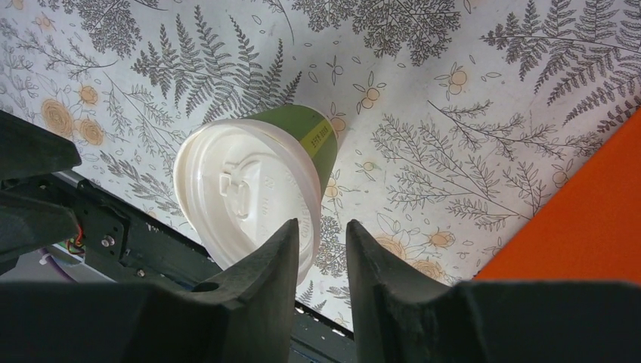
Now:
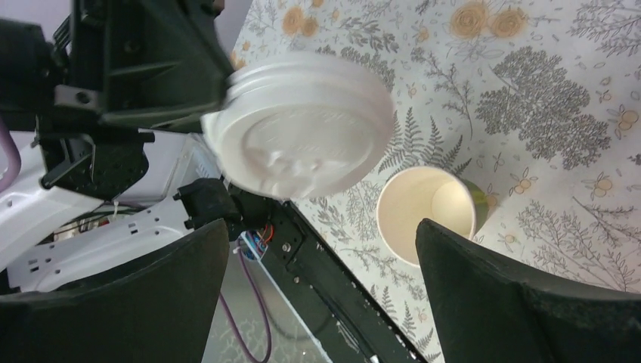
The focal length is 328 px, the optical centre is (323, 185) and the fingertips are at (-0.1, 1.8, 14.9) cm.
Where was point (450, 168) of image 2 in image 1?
[277, 90]
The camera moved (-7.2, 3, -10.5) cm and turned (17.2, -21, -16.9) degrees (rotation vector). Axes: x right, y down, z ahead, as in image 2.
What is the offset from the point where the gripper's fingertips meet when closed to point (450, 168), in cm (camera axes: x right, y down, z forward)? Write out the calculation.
Match in image 1: (277, 90)
Lens distortion: small
Corrected for the turn = (277, 90) rotated by (-17.2, 21, 16.9) degrees = (412, 198)
Shift in x = 412 - 450 = -38 px
Pixels from centre = 412 - 323 = 89 px
Depth = (focal length × move right - pixels from centre × move ahead) / shift = (328 × (-7.2) - 89 × (-10.5)) / (-38) = (-2361.6 - (-934.5)) / (-38) = -1427.1 / (-38) = 37.6 cm
Right of the camera = (x - centre x) × depth / focal length = (450 - 323) × 37.6 / 328 = 14.6 cm
Down from the camera = (y - centre y) × depth / focal length = (168 - 185) × 37.6 / 328 = -1.9 cm
From the fingertips = (right, down, depth) - fingertips = (14.6, -1.9, 37.6) - (-0.1, 1.8, 14.9) = (14.7, -3.7, 22.7) cm
Between the fingers? no
